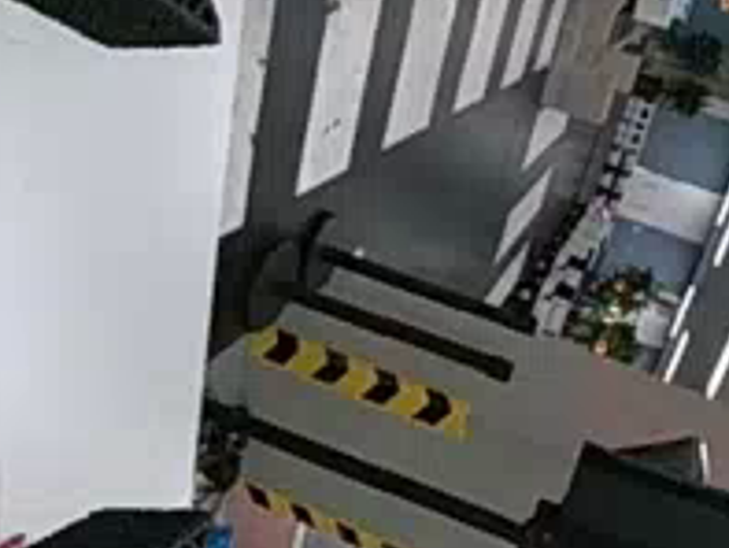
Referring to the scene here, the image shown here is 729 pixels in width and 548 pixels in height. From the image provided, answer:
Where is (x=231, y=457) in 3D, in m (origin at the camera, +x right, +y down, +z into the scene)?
(-0.450, 0.648, 2.965)

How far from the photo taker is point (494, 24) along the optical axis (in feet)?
14.119

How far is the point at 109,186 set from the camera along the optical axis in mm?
609

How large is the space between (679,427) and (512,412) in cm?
65.2

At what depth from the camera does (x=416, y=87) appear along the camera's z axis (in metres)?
3.515

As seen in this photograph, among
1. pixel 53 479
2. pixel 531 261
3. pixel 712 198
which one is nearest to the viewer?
pixel 53 479

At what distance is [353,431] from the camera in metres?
2.896

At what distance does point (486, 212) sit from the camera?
610.3cm

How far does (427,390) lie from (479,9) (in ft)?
7.086

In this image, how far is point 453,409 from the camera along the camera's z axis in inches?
105.41

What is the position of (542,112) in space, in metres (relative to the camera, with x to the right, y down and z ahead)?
(1.544, -1.399, 6.808)

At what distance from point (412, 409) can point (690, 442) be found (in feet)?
3.255

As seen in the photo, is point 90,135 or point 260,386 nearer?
point 90,135

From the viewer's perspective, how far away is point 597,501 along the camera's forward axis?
1806 mm

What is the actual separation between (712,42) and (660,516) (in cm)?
1380.0

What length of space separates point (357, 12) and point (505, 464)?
1.596 metres

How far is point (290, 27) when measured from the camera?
235.4 centimetres

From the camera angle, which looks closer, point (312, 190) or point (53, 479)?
point (53, 479)

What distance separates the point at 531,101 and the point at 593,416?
382.3cm

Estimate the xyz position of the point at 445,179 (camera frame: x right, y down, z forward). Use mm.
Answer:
(481, -543, 4613)

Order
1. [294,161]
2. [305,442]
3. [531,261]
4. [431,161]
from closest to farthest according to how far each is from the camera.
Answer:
[305,442] < [294,161] < [431,161] < [531,261]

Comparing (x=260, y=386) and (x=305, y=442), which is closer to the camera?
(x=305, y=442)

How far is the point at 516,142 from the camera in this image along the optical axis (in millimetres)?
6239
